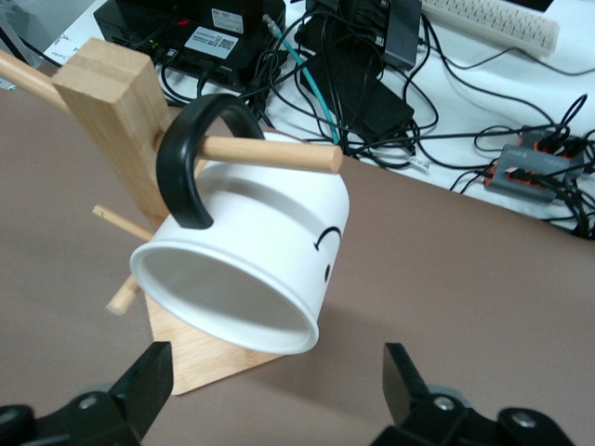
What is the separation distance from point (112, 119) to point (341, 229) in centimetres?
11.7

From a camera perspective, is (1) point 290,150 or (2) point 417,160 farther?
(2) point 417,160

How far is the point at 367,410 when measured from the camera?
1.279 feet

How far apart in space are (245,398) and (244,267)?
0.300 meters

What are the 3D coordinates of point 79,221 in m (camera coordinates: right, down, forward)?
(-0.286, -0.007, 0.462)

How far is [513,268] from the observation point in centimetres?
47.4

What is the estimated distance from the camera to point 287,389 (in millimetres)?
393

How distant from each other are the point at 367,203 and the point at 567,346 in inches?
11.79

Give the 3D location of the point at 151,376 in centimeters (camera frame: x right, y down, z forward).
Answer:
(-5.4, 5.5, 13.1)

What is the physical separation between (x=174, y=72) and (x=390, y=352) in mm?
599

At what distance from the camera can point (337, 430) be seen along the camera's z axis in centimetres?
37.9

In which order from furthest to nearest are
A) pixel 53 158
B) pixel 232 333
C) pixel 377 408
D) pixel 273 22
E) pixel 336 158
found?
pixel 273 22
pixel 53 158
pixel 377 408
pixel 232 333
pixel 336 158

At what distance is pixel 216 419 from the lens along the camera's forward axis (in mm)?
376

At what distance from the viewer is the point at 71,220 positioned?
1.516 feet

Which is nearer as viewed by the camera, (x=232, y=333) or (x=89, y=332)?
(x=232, y=333)

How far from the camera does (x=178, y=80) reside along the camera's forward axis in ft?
1.923

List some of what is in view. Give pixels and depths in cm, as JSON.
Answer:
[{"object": "cup", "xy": [252, 270], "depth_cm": 14.3}]

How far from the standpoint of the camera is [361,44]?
58.8cm
